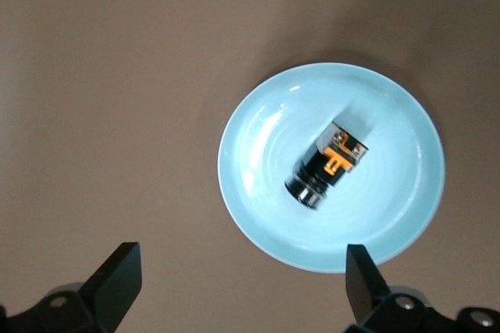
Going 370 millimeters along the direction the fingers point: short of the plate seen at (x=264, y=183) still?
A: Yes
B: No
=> B
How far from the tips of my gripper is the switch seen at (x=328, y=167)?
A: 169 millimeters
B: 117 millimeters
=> B
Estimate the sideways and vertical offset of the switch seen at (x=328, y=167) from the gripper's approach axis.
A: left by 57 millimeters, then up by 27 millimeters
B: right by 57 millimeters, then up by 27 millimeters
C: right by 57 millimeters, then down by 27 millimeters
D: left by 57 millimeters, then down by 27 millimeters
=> B
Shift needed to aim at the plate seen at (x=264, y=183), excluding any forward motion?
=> Right by 9 millimeters, then up by 4 millimeters
